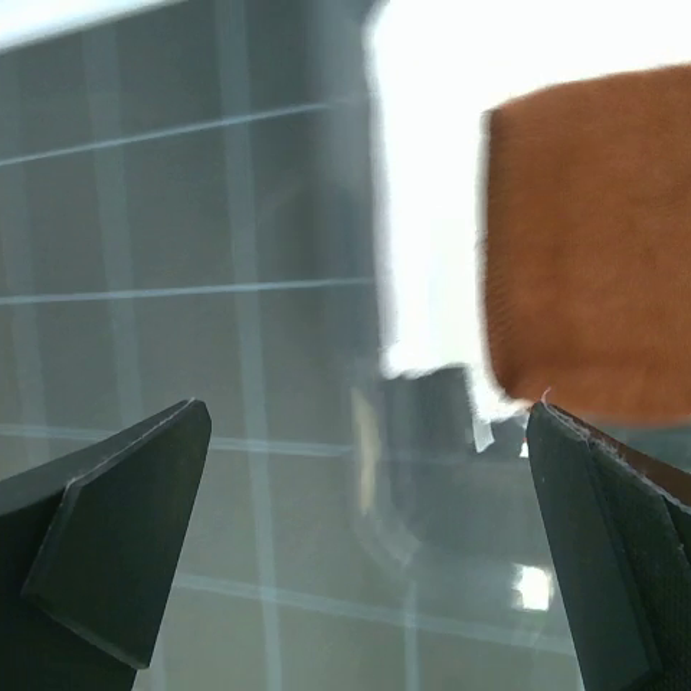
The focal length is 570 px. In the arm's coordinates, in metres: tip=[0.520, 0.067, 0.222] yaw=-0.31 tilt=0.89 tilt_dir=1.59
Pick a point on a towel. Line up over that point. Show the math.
Towel: at (658, 244)
Going straight down, the gripper lands at: (472, 369)
Gap right in the image ≈ 0.082 m
Gap up in the image ≈ 0.059 m
Image right, in the arm's axes = (cos(yaw), sin(yaw)) = (cos(-0.31), sin(-0.31)) = (0.952, -0.305)
Image up, in the arm's axes = (-sin(yaw), cos(yaw)) = (0.305, 0.952)
Move = gap right · image right + gap up · image up = 0.082 · (0.952, -0.305) + 0.059 · (0.305, 0.952) = (0.096, 0.031) m
New position = tip + move = (0.520, 0.067) + (0.096, 0.031) = (0.616, 0.098) m
Distance to move = √(0.096² + 0.031²) = 0.101 m
Lined up before the move (within 0.02 m)? 0.101 ≥ 0.02, so no
